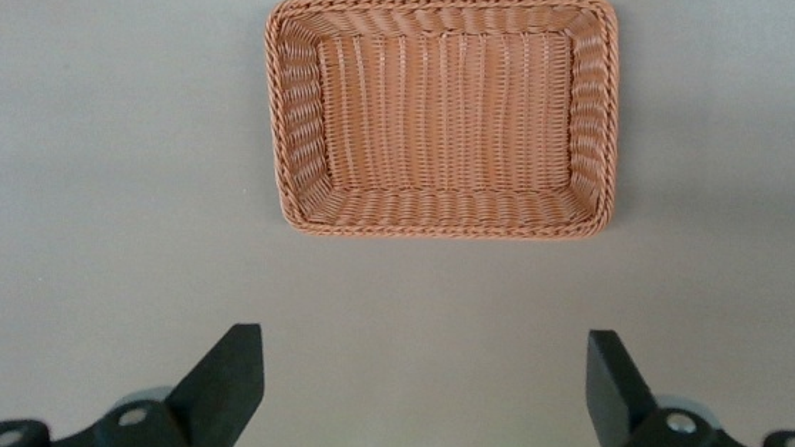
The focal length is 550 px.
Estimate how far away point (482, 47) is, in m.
0.59
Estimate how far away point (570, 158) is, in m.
0.60
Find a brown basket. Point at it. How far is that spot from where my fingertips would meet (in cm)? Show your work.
Where the fingertips would meet: pixel (425, 359), depth ≈ 16.4 cm
Brown basket: pixel (435, 113), depth ≈ 60.6 cm
Forward = object depth − fingertip depth = 60.6 − 16.4 = 44.2 cm
Right of the fingertips ≈ -1.7 cm
Down from the fingertips ≈ -10.4 cm
Total distance = √(forward² + right² + down²) = √(44.2² + (-1.7)² + (-10.4)²) = 45.4 cm
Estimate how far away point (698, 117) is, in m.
0.59
